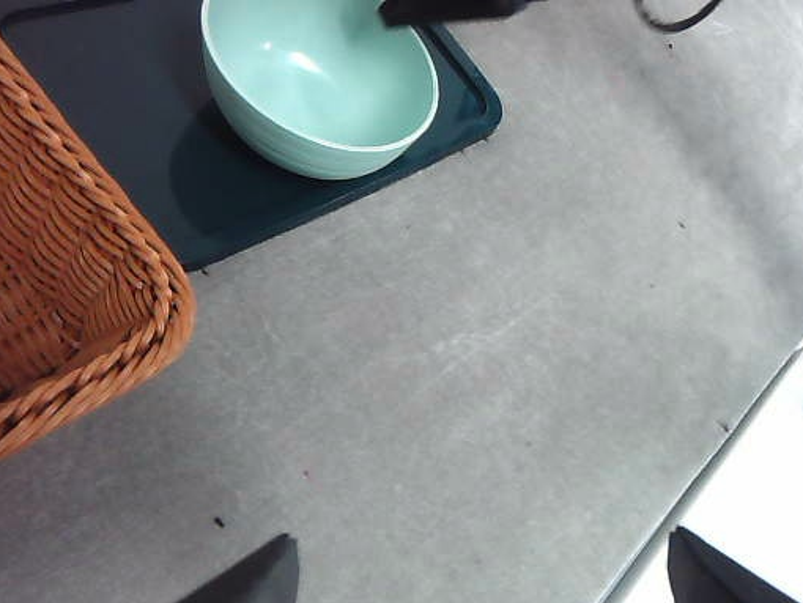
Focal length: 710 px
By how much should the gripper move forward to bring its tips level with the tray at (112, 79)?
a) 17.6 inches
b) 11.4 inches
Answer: b
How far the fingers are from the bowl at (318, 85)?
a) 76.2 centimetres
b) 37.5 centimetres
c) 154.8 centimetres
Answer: b
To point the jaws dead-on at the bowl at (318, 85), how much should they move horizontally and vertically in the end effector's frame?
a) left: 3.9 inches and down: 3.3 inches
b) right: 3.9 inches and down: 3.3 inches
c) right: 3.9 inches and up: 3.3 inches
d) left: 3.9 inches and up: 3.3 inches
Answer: d
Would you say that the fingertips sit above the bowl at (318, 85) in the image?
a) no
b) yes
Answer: a
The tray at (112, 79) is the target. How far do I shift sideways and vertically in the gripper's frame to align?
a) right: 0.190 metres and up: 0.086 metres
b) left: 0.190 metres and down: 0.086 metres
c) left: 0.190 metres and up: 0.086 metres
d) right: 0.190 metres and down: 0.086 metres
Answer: c
